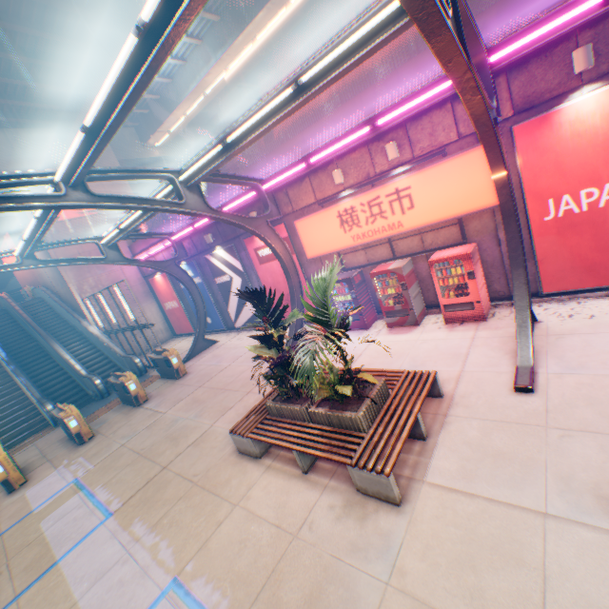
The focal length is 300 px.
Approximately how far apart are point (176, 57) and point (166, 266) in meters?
12.3

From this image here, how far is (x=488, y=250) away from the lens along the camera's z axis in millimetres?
8688

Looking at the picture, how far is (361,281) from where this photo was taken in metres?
11.0

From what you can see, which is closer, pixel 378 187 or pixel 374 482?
pixel 374 482

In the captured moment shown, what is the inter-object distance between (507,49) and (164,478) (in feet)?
38.8

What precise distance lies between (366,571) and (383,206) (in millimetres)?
8804

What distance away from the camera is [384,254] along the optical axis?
10.5 meters

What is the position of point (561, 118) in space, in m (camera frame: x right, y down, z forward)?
(5.66, -4.09, 6.70)

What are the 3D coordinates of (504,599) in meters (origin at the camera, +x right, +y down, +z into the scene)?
(2.08, 3.05, 3.16)

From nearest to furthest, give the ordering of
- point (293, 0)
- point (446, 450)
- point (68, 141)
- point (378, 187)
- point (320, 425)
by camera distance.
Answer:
point (446, 450)
point (320, 425)
point (378, 187)
point (293, 0)
point (68, 141)

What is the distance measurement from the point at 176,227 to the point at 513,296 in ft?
52.9

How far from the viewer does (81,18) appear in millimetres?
12805

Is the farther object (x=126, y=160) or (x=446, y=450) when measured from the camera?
(x=126, y=160)

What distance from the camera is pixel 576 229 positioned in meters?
7.32

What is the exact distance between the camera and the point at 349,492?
16.4ft

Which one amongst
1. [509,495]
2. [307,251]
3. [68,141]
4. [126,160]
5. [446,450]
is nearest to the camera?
[509,495]

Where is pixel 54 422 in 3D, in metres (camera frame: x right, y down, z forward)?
(-10.88, 5.16, 13.26)

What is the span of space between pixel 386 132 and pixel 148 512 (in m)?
11.2

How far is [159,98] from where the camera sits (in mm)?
20031

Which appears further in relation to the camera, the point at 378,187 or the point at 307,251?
the point at 307,251

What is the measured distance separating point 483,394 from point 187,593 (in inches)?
234

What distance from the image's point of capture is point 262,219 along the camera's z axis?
1087 cm

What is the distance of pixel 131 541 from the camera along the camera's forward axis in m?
5.71
